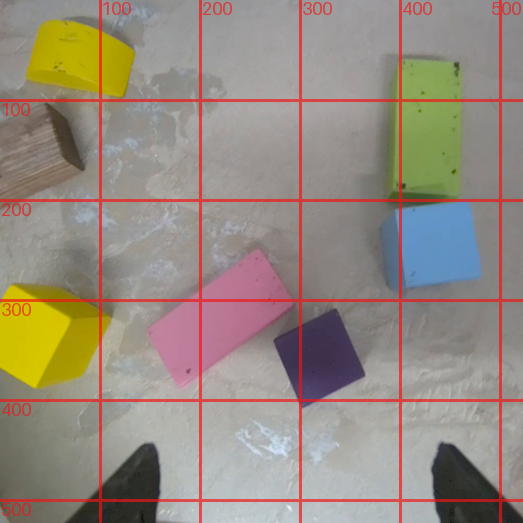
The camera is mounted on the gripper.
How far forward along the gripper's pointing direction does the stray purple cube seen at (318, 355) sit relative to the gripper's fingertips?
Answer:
6.2 cm more.
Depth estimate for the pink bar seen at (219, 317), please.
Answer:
About 16.1 cm.
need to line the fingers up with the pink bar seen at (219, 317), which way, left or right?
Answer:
Left, that's it.
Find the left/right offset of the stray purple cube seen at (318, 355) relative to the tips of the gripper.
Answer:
0.8 cm to the right or so.
